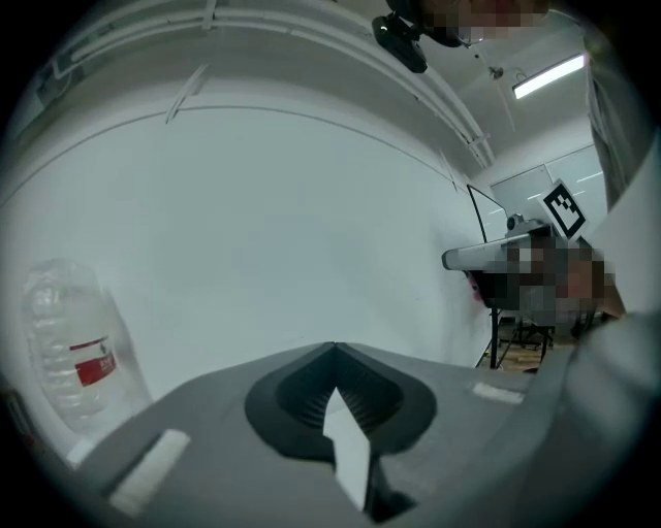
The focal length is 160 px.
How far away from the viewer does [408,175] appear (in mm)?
928

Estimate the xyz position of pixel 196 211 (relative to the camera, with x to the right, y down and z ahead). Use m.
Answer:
(-0.429, -0.168, 0.390)

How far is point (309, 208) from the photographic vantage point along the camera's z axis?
56.5 cm

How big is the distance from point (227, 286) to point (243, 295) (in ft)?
0.178

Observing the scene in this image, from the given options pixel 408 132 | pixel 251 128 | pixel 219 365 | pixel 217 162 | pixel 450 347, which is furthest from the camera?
pixel 408 132

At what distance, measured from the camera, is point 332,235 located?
591 mm

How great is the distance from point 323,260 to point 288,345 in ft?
1.036

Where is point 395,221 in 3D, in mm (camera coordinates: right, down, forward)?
(330, -227, 767)

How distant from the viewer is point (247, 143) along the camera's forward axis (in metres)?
0.488

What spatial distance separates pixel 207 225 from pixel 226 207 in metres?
0.085

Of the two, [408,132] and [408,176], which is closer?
[408,176]

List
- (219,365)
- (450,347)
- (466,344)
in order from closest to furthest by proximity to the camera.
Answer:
(219,365), (450,347), (466,344)

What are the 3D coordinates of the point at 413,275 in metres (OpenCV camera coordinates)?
(0.431, 0.060, 0.765)

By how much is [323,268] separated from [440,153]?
6.998 feet

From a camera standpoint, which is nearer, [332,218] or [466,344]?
[332,218]

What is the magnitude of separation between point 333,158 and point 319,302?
65.7cm

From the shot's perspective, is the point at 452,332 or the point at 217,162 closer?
the point at 217,162

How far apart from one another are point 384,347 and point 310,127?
111.6 cm

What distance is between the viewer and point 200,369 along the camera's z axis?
32.7cm

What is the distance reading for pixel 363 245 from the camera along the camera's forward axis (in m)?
0.646

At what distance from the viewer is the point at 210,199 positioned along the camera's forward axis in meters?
0.413

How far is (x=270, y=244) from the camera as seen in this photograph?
1.591 ft

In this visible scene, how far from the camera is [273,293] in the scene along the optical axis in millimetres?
468
